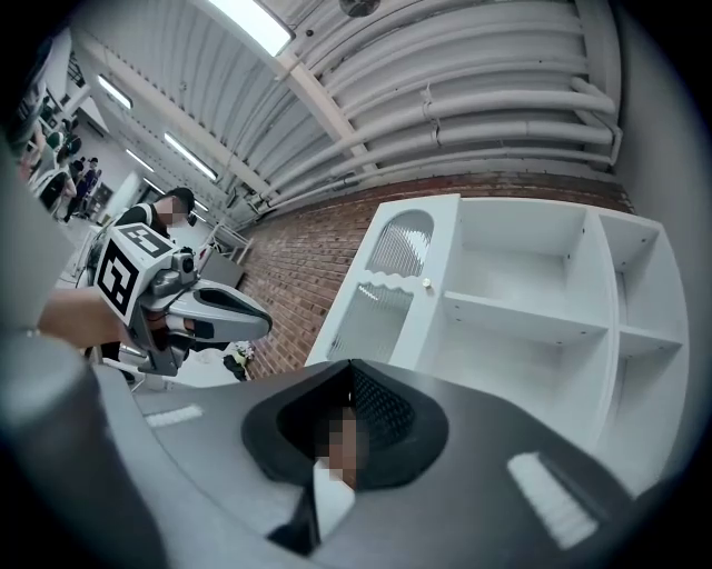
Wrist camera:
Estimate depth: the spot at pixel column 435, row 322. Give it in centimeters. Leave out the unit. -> 36.2
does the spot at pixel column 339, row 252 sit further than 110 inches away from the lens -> No
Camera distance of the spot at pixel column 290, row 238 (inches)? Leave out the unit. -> 70.5
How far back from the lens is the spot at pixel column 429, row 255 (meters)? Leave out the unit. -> 0.411
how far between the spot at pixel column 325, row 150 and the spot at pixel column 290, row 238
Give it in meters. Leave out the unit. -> 0.984
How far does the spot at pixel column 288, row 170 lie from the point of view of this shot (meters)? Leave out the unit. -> 2.017
